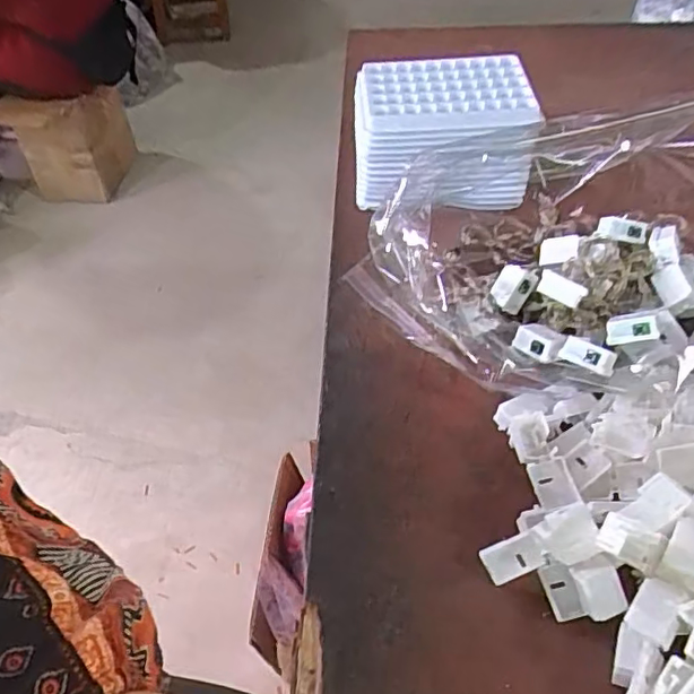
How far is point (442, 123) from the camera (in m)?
0.456
